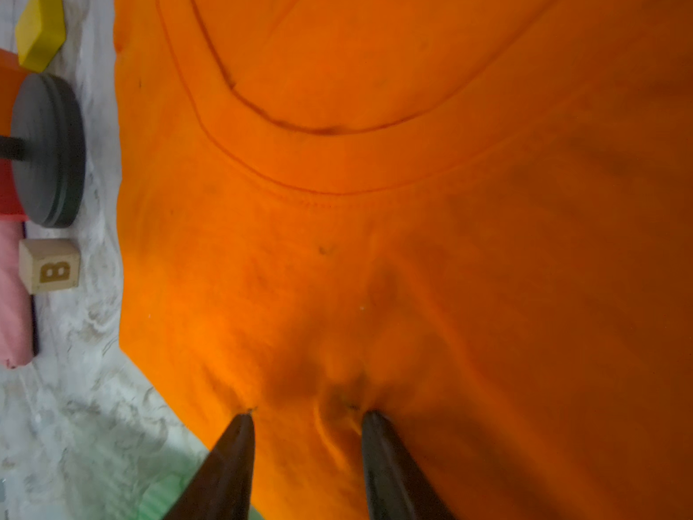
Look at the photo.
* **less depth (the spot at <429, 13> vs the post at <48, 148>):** the spot at <429, 13>
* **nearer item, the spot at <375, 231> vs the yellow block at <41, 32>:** the spot at <375, 231>
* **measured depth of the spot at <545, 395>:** 7 cm
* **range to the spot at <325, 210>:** 9 cm
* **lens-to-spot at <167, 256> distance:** 13 cm
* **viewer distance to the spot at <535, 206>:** 7 cm
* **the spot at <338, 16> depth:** 8 cm
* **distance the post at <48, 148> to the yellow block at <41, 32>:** 8 cm
